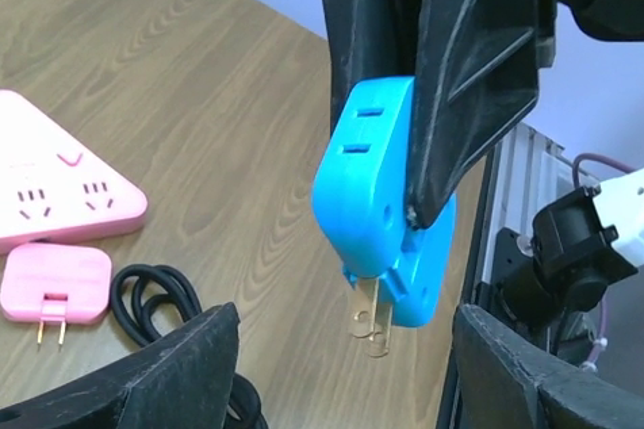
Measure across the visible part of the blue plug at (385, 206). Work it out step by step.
Real size: about 6.8 cm
Opposite edges: (348, 102), (427, 322)
Apparent size = sqrt((427 - 348)^2 + (322 - 102)^2) = 234 px
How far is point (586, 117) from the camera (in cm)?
72.0
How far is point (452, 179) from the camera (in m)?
0.15
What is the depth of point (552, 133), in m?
0.75
